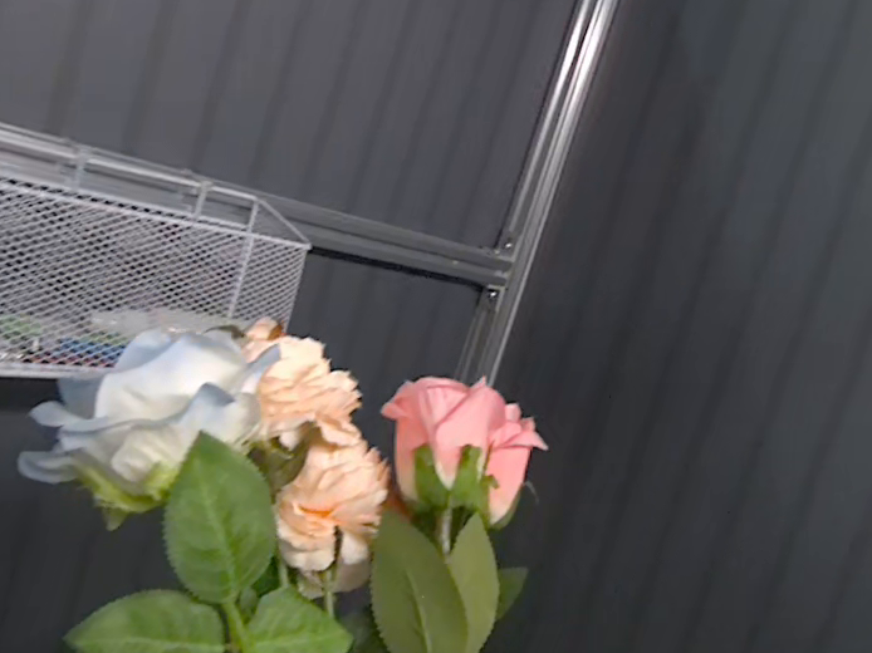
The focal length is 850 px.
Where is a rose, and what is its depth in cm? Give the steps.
Pixel: (126, 421)
Edge pixels: (57, 481), (239, 349)
Span in pixels = √((239 - 57)² + (481 - 349)²) = 225 px
True span ≈ 7.9 cm
Depth = focal length · true span / span in pixels = 850 · 7.9 / 225 = 29.8 cm
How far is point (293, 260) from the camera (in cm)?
64.0
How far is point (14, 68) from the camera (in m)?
0.551
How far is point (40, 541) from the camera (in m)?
0.682
